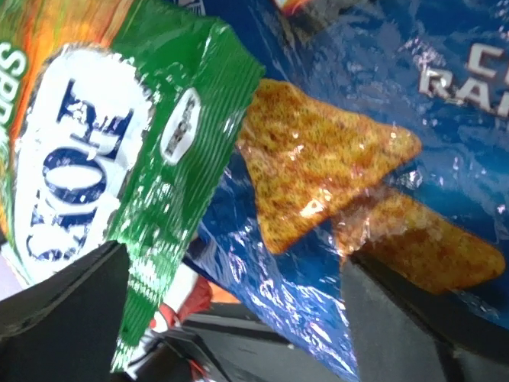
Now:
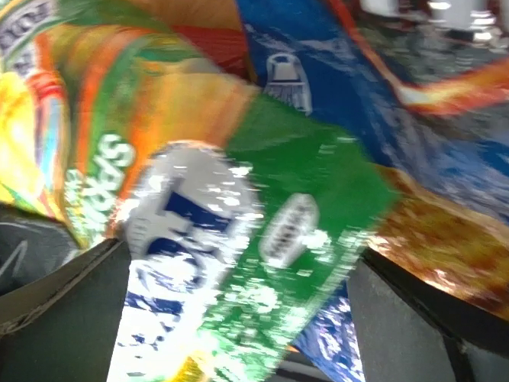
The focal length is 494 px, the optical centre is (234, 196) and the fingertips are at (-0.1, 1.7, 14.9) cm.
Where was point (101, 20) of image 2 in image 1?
out of view
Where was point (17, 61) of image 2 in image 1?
out of view
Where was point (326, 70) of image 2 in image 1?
out of view
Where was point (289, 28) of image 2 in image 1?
out of view
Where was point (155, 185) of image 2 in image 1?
[51, 90]
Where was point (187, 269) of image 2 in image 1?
[91, 176]
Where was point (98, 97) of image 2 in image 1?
out of view
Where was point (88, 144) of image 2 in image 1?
out of view
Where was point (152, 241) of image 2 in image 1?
[54, 151]
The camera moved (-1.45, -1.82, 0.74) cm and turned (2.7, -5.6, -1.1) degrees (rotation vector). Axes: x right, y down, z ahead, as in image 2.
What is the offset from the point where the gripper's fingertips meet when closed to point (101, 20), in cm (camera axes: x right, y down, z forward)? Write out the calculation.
In image 1: out of view, so can't triangulate
Depth ≈ 15.8 cm
Right of the camera = (x - centre x) * depth / focal length = (101 - 234) * 15.8 / 494 = -4.3 cm
Down from the camera = (y - centre y) * depth / focal length = (20 - 196) * 15.8 / 494 = -5.6 cm
Offset = (right, down, depth) - fingertips = (-4.3, -5.6, 15.8) - (-0.1, 1.7, 14.9) = (-4.2, -7.3, 0.9) cm
Between the fingers? no
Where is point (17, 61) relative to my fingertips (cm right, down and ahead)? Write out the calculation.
In image 1: out of view, so can't triangulate
Depth ≈ 16.3 cm
Right of the camera = (x - centre x) * depth / focal length = (17 - 234) * 16.3 / 494 = -7.2 cm
Down from the camera = (y - centre y) * depth / focal length = (61 - 196) * 16.3 / 494 = -4.5 cm
Offset = (right, down, depth) - fingertips = (-7.2, -4.5, 16.3) - (-0.1, 1.7, 14.9) = (-7.1, -6.2, 1.4) cm
Between the fingers? no
